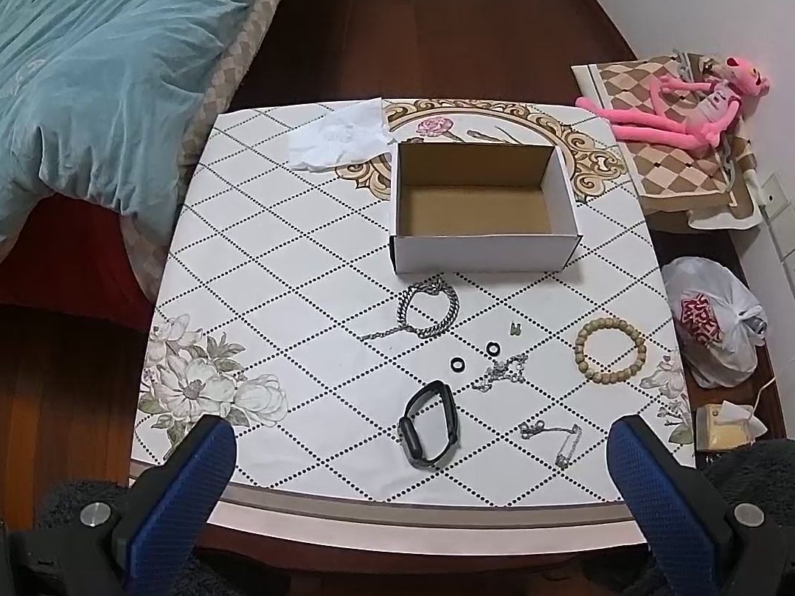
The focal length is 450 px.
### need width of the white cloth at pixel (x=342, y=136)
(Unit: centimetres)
~13.1 cm

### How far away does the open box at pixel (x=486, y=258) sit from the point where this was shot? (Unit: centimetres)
~43.3 cm

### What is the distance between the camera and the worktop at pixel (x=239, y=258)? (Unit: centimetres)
~46.4 cm

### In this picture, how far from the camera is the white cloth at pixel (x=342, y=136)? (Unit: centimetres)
~53.5 cm

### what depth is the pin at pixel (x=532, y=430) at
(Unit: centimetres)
~38.4 cm

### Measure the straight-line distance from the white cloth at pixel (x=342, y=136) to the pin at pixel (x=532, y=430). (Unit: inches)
~15.8 in

